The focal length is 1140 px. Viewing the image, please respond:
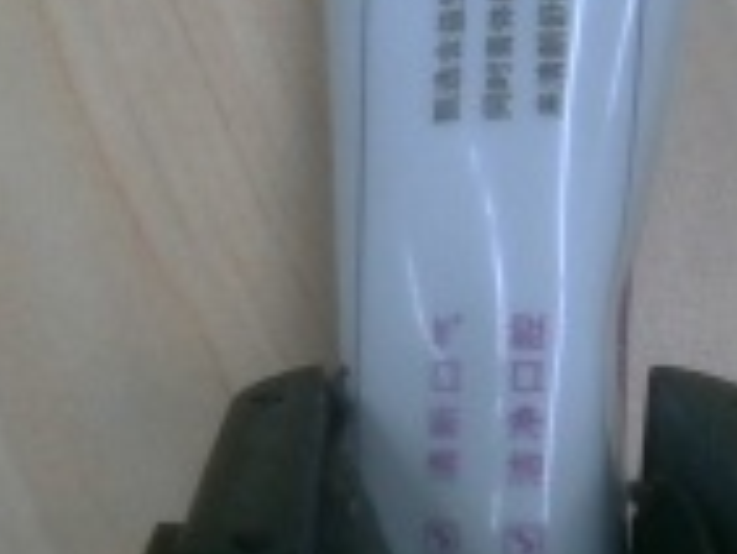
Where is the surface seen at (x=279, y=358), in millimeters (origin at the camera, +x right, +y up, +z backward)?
(-10, -9, -125)

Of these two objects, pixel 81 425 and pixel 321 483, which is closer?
pixel 321 483

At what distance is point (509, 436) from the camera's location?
8.2 cm

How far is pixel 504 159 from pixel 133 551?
65 millimetres

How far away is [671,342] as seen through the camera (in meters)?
0.128

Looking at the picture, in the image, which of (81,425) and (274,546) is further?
(81,425)

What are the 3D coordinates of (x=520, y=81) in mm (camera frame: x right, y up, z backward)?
(11, 14, -83)

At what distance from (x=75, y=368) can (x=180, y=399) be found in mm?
12

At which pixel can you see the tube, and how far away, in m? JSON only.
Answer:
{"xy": [493, 148], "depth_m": 0.083}

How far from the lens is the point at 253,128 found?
0.413 feet

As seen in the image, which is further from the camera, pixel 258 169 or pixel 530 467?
pixel 258 169

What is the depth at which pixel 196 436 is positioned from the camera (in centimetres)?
12.4

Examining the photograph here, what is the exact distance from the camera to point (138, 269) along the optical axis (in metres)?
0.124

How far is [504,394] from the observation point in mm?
83

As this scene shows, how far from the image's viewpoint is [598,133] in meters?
0.083

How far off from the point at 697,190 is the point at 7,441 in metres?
0.081

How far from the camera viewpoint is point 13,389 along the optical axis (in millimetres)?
123
